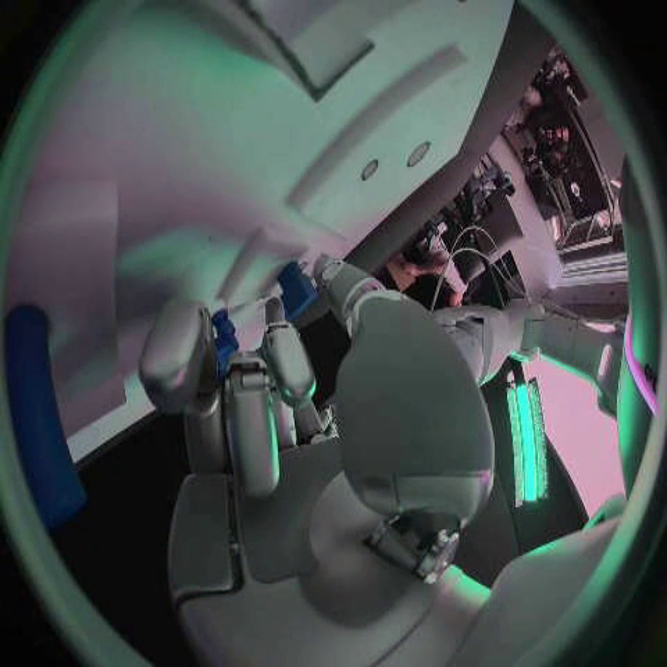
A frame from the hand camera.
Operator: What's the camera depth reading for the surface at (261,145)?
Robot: The surface at (261,145) sits about 0.051m away.
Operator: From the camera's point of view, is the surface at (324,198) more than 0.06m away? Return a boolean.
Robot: True
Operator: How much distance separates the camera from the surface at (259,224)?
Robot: About 0.084m.
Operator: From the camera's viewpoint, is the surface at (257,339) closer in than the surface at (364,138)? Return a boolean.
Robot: False
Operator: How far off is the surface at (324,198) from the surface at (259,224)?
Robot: Looks like 0.036m.
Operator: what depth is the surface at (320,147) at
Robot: It's 0.067m away.
